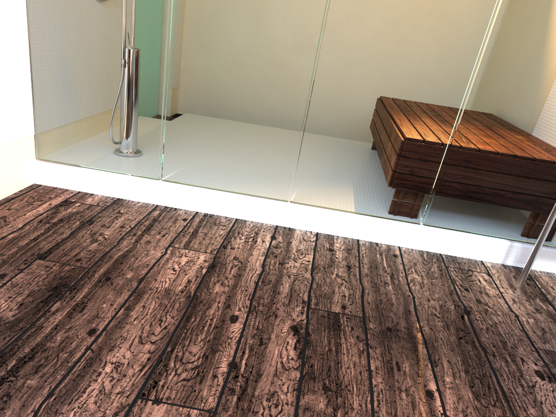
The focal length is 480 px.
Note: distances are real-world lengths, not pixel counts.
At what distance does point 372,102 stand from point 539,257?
1.15 meters

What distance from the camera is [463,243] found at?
7.97 feet

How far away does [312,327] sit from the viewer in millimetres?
1702

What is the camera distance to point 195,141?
2387mm

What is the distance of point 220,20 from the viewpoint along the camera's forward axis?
2153 millimetres

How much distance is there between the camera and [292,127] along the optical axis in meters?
2.30

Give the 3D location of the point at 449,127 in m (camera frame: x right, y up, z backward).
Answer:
(0.79, 0.46, -2.21)

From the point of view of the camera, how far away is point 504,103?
215 centimetres

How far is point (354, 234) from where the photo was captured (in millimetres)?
2477

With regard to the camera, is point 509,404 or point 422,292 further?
point 422,292

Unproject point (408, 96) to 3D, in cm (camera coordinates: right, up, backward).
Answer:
(59, 60, -218)

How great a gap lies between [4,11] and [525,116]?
234cm

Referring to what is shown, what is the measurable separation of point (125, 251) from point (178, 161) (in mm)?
623

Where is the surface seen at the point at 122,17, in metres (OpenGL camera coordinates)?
(-0.71, 0.96, -2.19)

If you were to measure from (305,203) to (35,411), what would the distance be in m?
1.57

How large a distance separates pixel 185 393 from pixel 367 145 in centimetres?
146

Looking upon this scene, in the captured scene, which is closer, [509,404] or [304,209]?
[509,404]

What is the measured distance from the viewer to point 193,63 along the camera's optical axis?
224 centimetres

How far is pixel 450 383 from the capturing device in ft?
5.04

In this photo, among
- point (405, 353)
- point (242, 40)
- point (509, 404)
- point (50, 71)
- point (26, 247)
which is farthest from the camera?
point (50, 71)

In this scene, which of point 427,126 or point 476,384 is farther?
point 427,126

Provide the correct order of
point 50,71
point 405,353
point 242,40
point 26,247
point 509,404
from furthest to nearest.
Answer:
point 50,71 > point 242,40 > point 26,247 > point 405,353 > point 509,404

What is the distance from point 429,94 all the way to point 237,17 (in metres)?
0.93
